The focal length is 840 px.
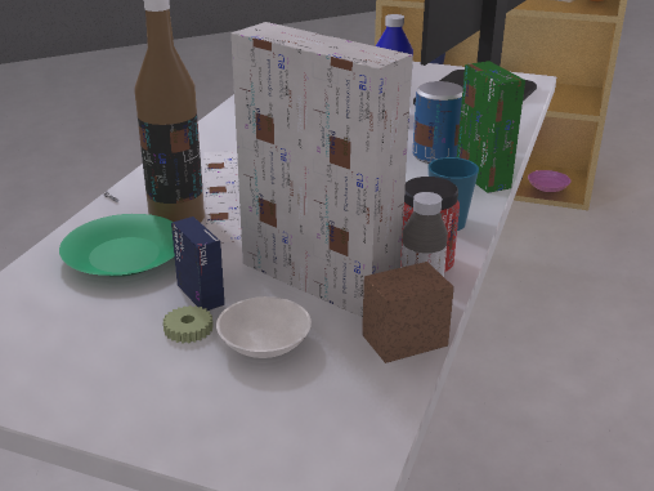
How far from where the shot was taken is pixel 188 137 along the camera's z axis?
1061 mm

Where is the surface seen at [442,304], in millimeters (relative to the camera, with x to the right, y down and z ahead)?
(118, 61, 863)

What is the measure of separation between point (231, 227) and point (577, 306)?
129.8 centimetres

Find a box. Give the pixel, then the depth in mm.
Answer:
[198, 263], 914 mm

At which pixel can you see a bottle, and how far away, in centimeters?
(168, 121), 103.7 centimeters

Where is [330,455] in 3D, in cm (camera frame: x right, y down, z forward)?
(0.3, 18.9, 75.3)

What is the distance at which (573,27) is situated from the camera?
8.577ft

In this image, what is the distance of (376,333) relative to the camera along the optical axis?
874 millimetres

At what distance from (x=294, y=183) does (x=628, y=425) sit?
116.3cm

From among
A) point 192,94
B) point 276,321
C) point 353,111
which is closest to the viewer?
point 353,111

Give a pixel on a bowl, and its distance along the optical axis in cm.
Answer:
(263,326), 91.7 cm

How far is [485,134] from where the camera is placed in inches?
46.73

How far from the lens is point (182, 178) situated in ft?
3.543

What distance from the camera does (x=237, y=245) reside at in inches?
42.50

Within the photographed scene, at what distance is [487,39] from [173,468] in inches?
39.87

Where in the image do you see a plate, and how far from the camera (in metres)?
[119, 245], 1.069 metres

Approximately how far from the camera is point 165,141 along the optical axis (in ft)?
3.442

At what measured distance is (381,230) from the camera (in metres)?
0.890

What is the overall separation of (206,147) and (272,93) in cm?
48.2

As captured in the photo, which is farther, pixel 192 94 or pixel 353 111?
pixel 192 94
